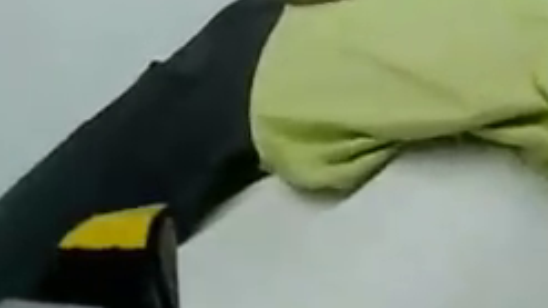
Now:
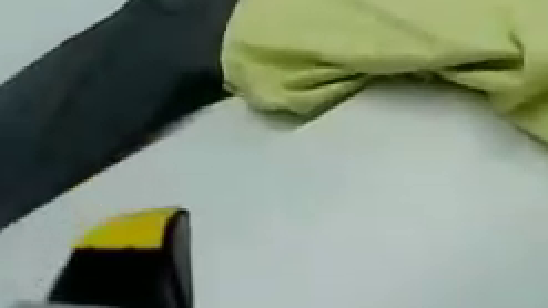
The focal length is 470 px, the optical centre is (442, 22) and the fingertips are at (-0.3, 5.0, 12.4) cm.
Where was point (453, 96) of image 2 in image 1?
[489, 154]
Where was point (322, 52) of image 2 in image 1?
[351, 120]
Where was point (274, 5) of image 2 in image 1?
[294, 71]
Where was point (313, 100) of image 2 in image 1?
[351, 174]
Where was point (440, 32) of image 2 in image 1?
[466, 87]
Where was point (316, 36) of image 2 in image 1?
[342, 103]
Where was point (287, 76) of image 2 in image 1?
[321, 150]
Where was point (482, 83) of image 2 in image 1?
[516, 138]
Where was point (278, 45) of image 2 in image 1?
[306, 116]
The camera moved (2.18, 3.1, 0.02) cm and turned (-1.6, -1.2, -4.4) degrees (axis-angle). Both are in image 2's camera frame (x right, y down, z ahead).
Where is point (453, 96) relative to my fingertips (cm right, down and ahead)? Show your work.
In image 1: (489, 154)
Lens distortion: too large to triangulate
Depth by eye ≈ 29.3 cm
Right of the camera = (x - centre x) × depth / focal length = (453 - 442) × 29.3 / 470 = 0.7 cm
Down from the camera = (y - centre y) × depth / focal length = (96 - 22) × 29.3 / 470 = 4.6 cm
Offset = (right, down, depth) - fingertips = (0.7, 4.6, 29.3) - (-0.3, 5.0, 12.4) = (1.0, -0.4, 16.9) cm
Between the fingers? no
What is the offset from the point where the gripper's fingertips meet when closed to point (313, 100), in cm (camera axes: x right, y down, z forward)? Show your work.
In image 1: (351, 174)
Lens distortion: too large to triangulate
Depth by eye ≈ 25.9 cm
Right of the camera ≈ -7.3 cm
Down from the camera ≈ 4.5 cm
Offset = (right, down, depth) - fingertips = (-7.3, 4.5, 25.9) - (-0.3, 5.0, 12.4) = (-7.0, -0.5, 13.5) cm
Between the fingers? no
